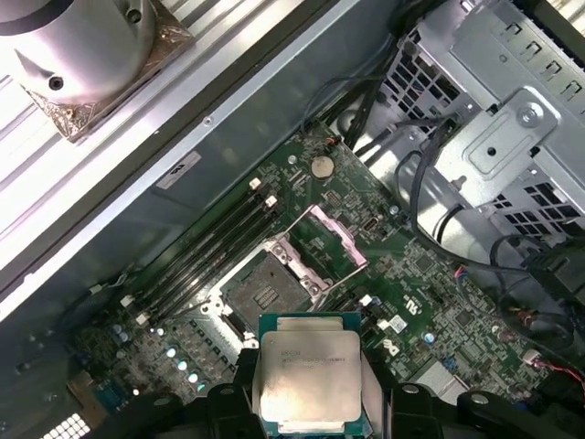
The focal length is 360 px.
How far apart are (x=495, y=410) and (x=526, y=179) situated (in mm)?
218

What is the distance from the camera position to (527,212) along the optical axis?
11.50 inches

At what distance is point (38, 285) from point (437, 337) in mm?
294

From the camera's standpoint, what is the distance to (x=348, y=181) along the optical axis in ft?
1.064

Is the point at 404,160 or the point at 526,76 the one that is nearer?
the point at 526,76

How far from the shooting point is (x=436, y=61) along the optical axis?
0.249 m

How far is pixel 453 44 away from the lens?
9.75 inches

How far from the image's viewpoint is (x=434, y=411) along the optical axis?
0.107 metres

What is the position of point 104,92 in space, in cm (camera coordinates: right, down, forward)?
(-17.7, -12.4, 34.2)

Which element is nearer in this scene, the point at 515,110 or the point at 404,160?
the point at 515,110

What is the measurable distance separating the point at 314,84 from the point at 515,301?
256 millimetres

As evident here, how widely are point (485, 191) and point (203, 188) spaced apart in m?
0.199

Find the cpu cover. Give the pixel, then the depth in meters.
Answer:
[339, 232], 0.317 meters

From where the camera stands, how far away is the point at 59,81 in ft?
1.079

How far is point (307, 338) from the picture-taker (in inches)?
6.17

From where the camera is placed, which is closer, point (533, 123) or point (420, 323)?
point (533, 123)

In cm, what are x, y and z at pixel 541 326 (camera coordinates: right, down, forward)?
(21.6, 8.8, 30.8)

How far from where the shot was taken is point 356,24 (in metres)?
0.233
